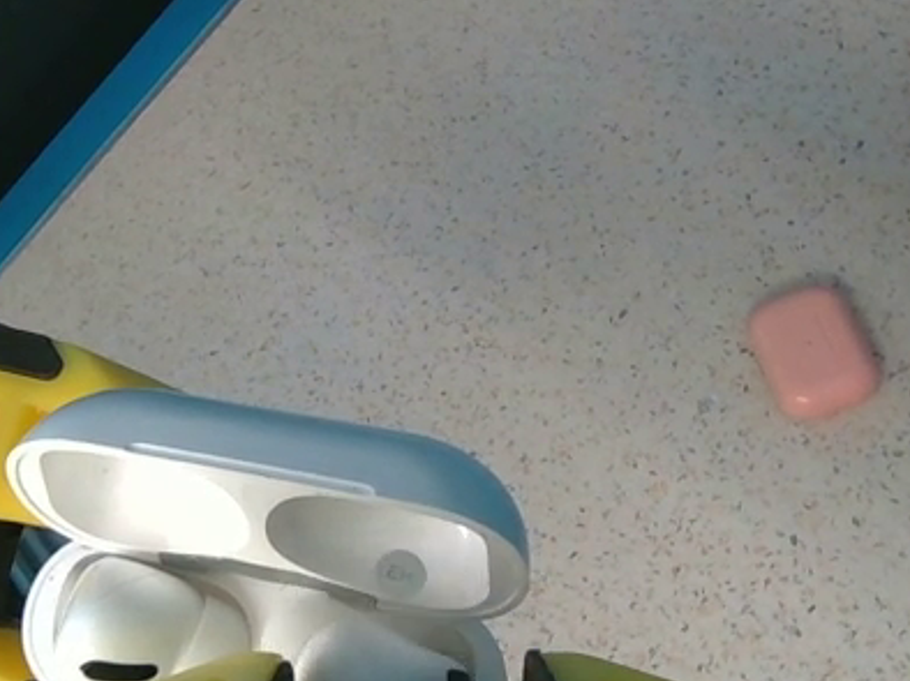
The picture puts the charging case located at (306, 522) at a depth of 9.9cm.
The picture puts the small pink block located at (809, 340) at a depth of 40.1cm.
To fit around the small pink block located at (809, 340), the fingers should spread 4.5cm.
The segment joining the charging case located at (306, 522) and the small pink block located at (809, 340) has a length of 36.0cm.
